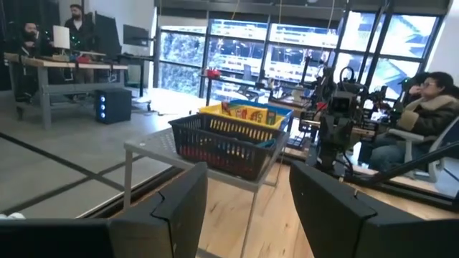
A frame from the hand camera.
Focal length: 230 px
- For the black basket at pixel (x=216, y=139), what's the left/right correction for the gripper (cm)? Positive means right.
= -3.0
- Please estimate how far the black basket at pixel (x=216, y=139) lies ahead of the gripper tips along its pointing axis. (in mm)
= 192
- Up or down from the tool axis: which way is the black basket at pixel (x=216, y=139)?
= down
